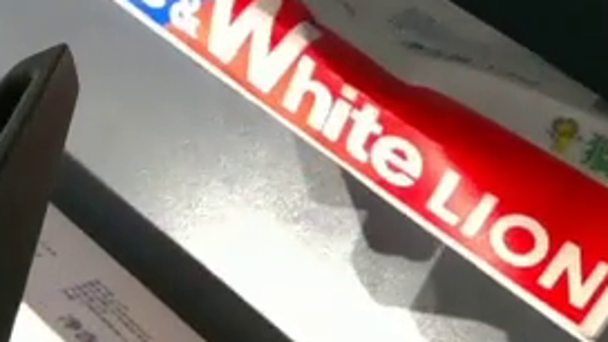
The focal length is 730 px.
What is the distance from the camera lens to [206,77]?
19.7 centimetres

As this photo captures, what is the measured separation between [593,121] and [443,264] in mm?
65

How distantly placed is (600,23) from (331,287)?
0.301 ft

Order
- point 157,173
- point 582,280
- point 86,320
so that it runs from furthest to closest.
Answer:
point 157,173 > point 86,320 > point 582,280

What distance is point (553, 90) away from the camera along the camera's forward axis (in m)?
0.14

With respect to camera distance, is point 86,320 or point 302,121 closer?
point 302,121

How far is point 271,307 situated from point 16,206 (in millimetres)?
102

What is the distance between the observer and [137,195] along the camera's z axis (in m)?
0.20

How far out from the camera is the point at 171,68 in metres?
0.20

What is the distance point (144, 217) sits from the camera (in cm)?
20.1

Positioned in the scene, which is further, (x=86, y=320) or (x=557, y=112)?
(x=86, y=320)

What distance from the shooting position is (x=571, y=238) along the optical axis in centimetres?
12.2

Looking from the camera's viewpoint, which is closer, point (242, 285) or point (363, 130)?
point (363, 130)

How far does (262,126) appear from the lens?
193 mm

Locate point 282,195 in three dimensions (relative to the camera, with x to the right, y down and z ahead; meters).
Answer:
(-0.006, 0.006, 0.192)

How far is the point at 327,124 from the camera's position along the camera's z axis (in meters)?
0.13

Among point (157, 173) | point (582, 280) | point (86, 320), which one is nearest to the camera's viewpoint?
point (582, 280)

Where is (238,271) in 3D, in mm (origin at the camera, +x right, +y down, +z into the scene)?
(-18, 26, 194)

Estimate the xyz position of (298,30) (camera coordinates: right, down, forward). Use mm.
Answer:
(-1, -26, 132)

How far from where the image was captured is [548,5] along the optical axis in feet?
0.57

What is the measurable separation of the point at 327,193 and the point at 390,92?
0.06 meters

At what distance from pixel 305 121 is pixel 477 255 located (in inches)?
1.52

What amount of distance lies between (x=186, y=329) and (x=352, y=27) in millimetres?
98
